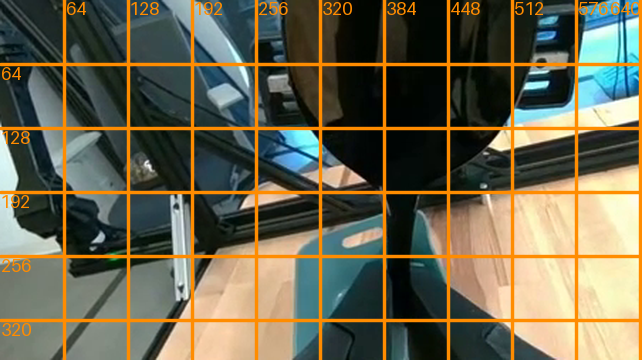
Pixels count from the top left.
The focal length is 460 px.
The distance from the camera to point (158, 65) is 1.9 m.
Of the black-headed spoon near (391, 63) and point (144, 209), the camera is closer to the black-headed spoon near (391, 63).
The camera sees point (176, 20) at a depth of 1.9 m.
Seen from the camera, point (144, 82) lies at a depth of 0.6 m.
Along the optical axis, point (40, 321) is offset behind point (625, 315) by 2.1 m.
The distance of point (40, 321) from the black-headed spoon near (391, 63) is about 2.9 m.
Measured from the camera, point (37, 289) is 2.8 m away.
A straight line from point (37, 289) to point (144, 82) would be 2.7 m long.
